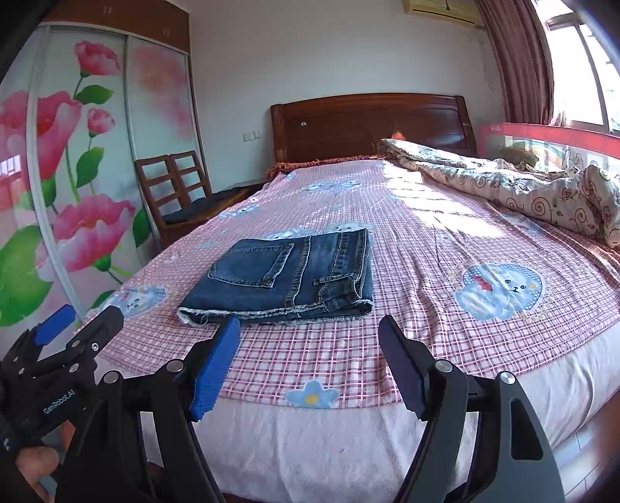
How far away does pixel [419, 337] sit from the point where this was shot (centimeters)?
22.7 cm.
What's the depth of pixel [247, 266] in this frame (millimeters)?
371 mm.
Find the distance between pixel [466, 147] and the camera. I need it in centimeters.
159.9 cm.
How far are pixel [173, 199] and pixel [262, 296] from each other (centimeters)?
135.8 cm.
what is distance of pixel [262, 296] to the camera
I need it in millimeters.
291 mm.
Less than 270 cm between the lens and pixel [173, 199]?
Yes.
